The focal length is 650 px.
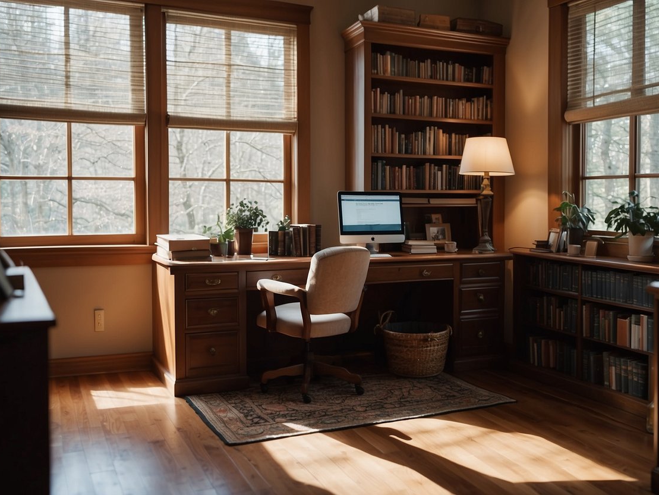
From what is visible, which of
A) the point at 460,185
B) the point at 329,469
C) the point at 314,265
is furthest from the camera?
the point at 460,185

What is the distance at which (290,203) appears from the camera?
463 centimetres

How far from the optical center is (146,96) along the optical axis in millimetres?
4180

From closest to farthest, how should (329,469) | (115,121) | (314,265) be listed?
1. (329,469)
2. (314,265)
3. (115,121)

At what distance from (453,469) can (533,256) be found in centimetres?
190

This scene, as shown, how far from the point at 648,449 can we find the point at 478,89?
2.92 metres

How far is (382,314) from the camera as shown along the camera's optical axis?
4.56 m

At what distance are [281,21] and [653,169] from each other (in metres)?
2.54

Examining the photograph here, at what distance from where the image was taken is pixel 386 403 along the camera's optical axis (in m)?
3.65

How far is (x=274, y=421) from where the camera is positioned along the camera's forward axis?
332 centimetres

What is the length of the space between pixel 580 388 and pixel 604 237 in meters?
0.95

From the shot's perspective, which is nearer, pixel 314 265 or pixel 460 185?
pixel 314 265

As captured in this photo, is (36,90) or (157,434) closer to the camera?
(157,434)

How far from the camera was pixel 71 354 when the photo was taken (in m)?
4.14

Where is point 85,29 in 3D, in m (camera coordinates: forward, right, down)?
(4.04, -1.51, -1.35)

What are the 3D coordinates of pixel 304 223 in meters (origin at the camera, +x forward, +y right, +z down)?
(4.57, -0.17, -0.17)

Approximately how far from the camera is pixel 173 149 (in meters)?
4.30

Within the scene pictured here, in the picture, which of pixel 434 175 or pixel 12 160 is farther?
pixel 434 175

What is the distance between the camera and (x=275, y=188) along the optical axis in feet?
15.1

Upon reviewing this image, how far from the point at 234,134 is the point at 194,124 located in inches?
11.7

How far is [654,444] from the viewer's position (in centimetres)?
258

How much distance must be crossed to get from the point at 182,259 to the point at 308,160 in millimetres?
1243

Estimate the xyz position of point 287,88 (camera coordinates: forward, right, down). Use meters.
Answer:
(4.53, -0.29, -1.10)
